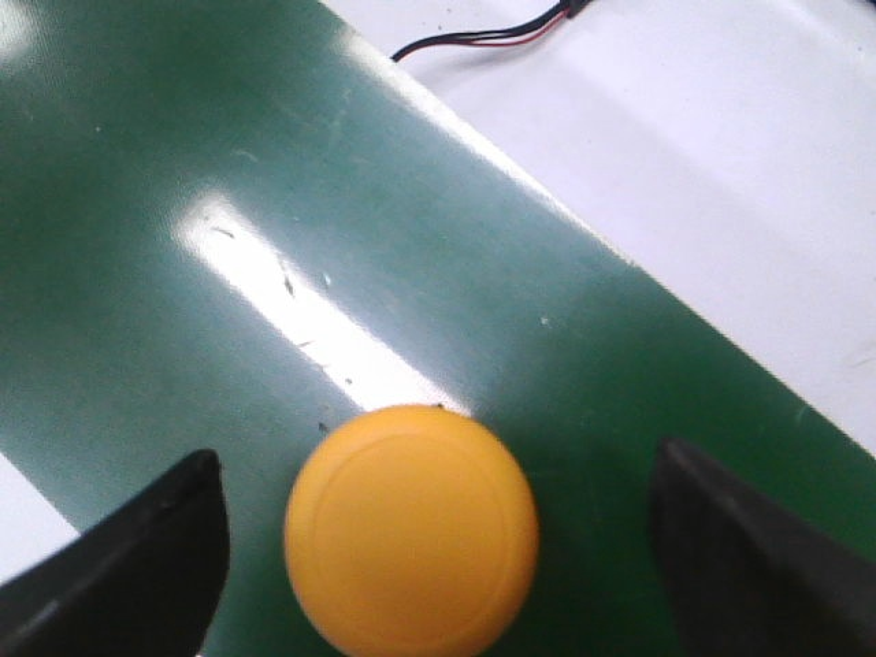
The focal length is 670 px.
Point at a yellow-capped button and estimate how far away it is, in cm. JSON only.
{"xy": [412, 526], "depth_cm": 12.0}
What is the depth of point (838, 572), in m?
0.074
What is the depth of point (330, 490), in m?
0.123
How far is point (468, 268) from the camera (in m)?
0.182
